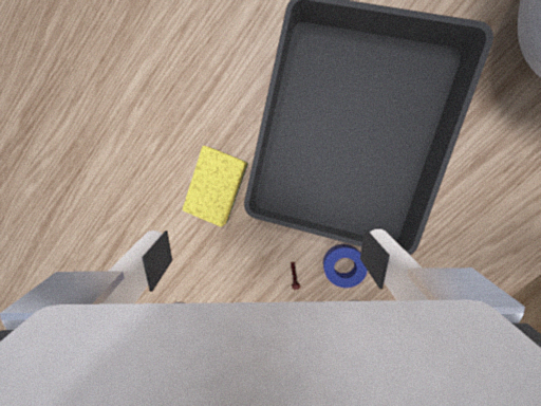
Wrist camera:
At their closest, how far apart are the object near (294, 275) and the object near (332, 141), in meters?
0.062
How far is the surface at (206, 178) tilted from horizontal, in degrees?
0
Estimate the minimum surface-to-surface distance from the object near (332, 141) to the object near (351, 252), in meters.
0.014
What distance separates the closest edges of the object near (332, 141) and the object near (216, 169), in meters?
0.016
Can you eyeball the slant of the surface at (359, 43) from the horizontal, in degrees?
0
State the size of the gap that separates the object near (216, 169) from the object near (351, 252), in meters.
0.161
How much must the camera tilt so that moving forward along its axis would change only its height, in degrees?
12
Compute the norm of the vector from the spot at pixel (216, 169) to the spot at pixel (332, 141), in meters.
0.171
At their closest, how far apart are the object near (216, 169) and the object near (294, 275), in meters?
0.118
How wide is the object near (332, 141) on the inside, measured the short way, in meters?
0.216
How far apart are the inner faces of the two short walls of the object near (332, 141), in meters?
0.262
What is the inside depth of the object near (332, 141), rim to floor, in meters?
0.042
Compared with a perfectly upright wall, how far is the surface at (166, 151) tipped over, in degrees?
90
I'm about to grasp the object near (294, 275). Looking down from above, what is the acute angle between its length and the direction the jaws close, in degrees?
82
